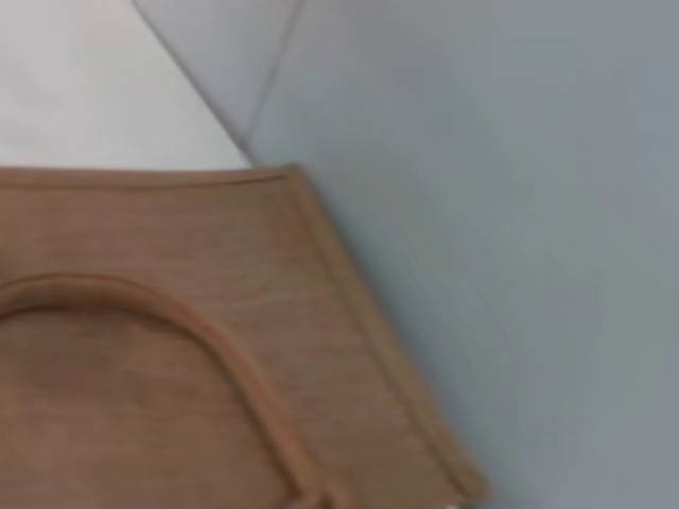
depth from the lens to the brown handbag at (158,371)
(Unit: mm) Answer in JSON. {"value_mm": 309}
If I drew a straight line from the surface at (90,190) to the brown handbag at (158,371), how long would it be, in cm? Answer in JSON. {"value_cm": 13.4}
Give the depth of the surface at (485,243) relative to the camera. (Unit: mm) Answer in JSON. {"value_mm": 343}
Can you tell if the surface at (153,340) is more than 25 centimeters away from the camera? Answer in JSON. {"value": true}
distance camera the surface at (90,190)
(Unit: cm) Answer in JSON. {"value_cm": 38.3}
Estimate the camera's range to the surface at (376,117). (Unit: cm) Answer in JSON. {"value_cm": 39.4}
